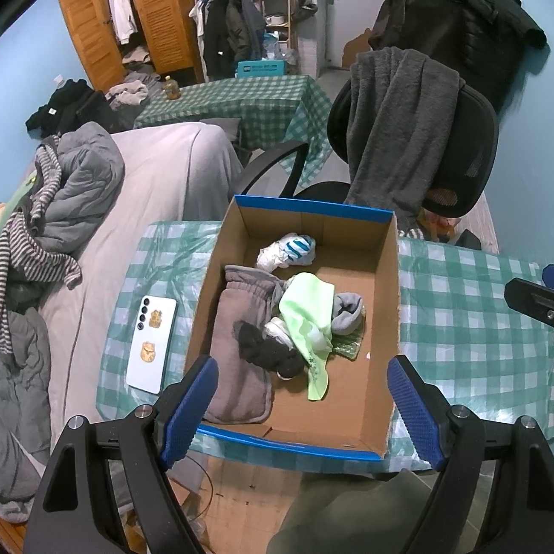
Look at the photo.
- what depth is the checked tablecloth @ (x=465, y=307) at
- Depth: 39.0 cm.
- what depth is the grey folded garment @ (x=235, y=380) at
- Depth: 29.8 cm.
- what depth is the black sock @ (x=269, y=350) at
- Depth: 31.1 cm.
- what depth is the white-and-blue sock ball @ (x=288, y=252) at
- Depth: 38.1 cm.
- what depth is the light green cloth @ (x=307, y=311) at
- Depth: 33.6 cm.
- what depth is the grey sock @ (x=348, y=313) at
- Depth: 34.9 cm.
